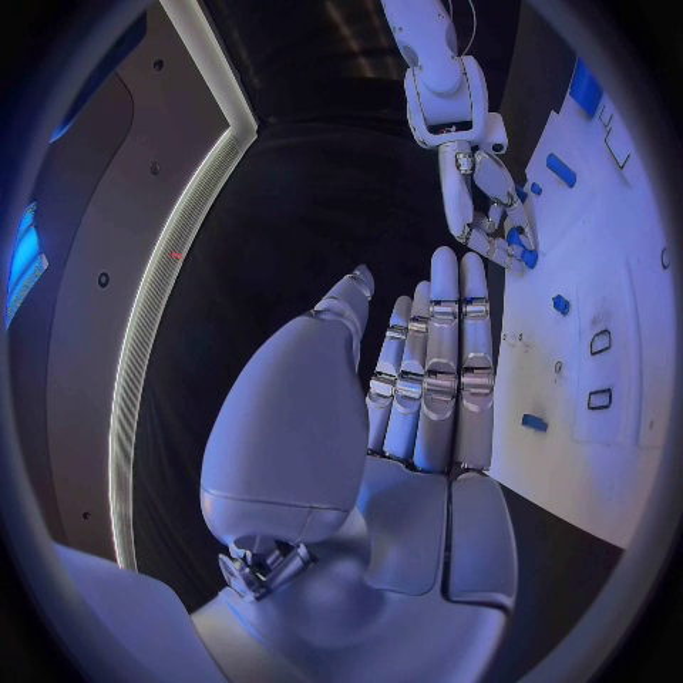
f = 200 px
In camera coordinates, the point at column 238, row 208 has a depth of 92.1 cm.
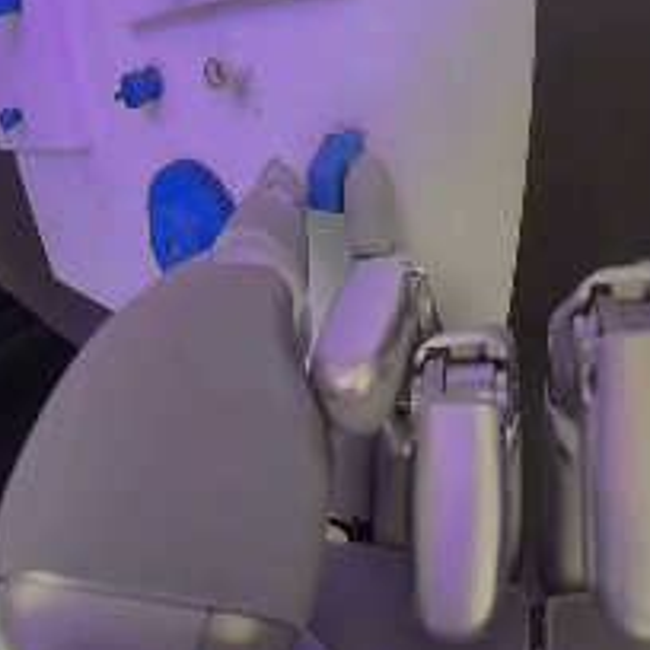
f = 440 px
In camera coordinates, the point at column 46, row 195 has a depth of 29.9 cm.
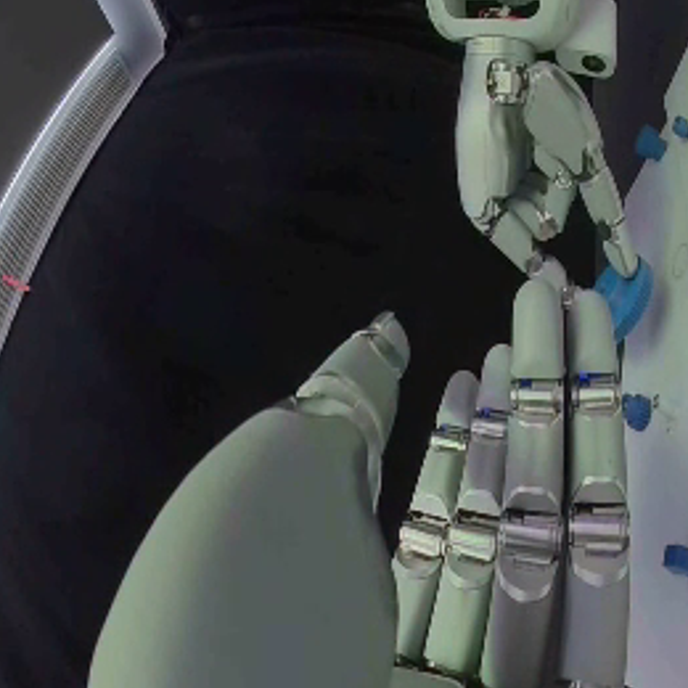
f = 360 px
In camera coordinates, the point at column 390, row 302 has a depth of 67.1 cm.
